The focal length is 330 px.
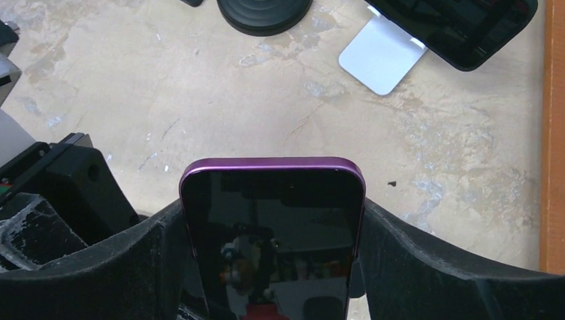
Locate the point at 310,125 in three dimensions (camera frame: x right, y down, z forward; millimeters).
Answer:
(30, -36, 349)

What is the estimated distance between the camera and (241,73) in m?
0.366

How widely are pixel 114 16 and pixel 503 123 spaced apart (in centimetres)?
45.1

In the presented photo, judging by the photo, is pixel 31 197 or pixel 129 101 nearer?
pixel 31 197

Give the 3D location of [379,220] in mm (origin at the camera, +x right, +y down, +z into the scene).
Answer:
(34, 21, 113)

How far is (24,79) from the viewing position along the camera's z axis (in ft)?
1.294

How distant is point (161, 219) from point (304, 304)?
7.8 cm

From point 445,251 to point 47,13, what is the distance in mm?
507

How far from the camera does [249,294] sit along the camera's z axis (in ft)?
0.475

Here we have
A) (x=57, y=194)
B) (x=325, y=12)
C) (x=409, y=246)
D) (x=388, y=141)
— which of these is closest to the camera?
(x=409, y=246)

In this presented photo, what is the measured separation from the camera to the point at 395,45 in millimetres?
344

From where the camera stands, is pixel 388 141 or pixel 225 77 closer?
pixel 388 141

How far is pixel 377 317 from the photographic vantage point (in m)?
0.114

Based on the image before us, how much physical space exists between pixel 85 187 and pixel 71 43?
0.347 m

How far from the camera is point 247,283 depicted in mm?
142

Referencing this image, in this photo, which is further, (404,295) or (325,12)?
(325,12)

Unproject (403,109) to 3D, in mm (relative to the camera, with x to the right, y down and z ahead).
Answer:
(125, -52, 342)

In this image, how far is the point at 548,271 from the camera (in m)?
0.288

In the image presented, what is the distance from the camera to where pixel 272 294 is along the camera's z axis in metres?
0.145

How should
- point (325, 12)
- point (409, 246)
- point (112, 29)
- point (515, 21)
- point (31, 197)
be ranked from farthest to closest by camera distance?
1. point (112, 29)
2. point (325, 12)
3. point (515, 21)
4. point (31, 197)
5. point (409, 246)

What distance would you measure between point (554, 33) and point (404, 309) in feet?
1.154

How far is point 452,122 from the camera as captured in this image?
334 mm

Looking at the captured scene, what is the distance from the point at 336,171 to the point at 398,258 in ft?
0.116
